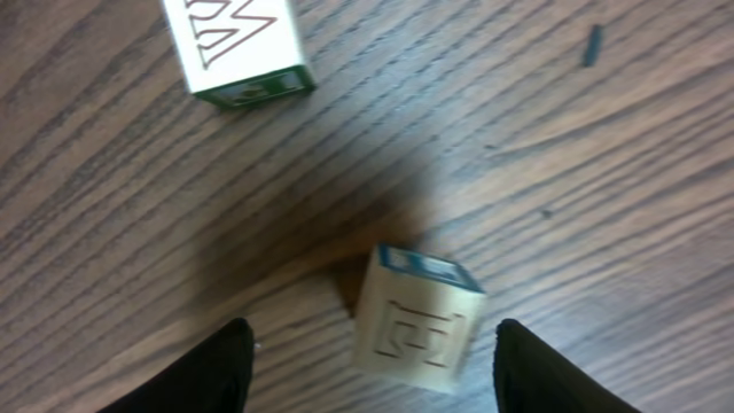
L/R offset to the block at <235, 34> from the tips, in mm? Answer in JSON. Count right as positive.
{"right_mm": -31}
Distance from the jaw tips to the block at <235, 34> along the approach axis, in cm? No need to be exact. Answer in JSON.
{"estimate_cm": 3}
